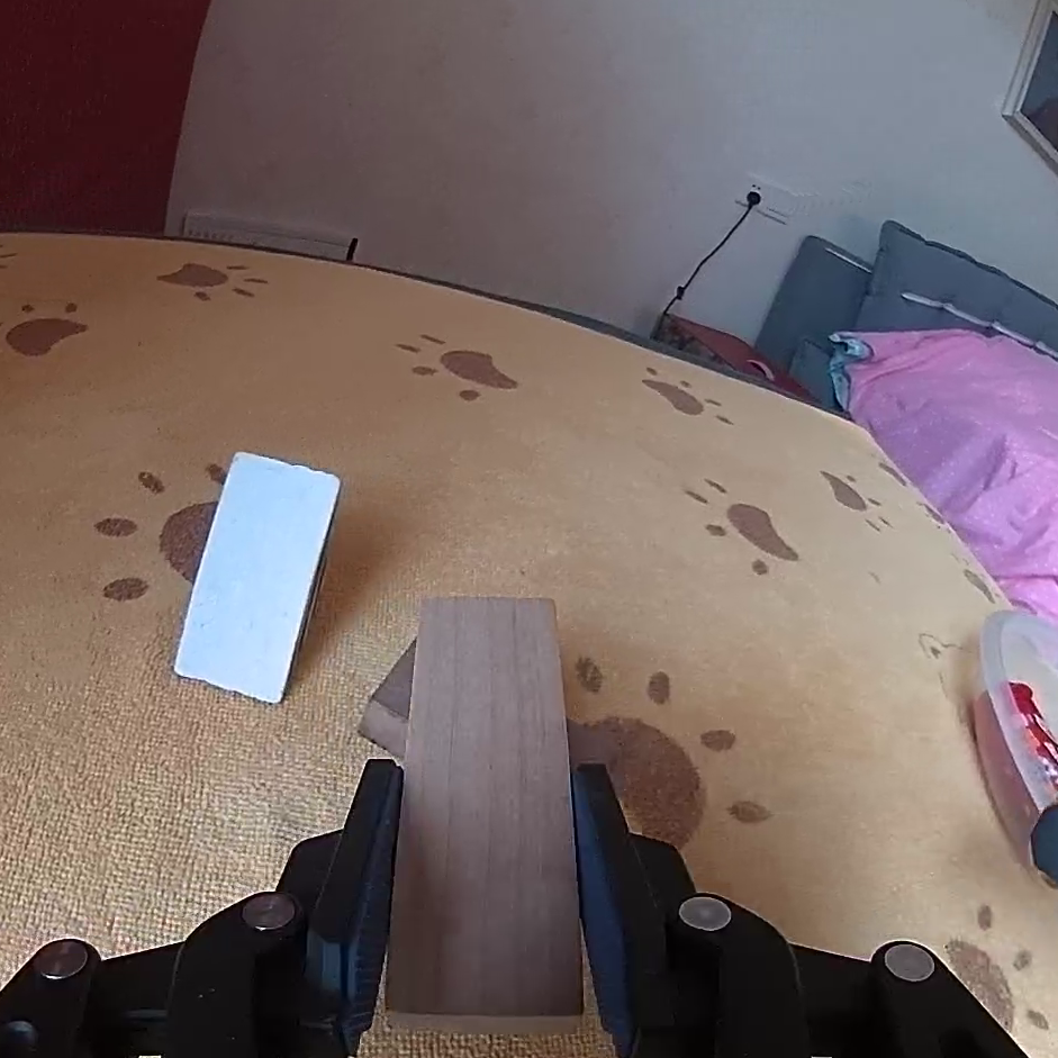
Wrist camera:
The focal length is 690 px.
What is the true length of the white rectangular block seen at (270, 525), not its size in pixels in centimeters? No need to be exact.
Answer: 6 cm.
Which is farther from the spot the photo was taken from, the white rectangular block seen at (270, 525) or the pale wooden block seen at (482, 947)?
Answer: The white rectangular block.
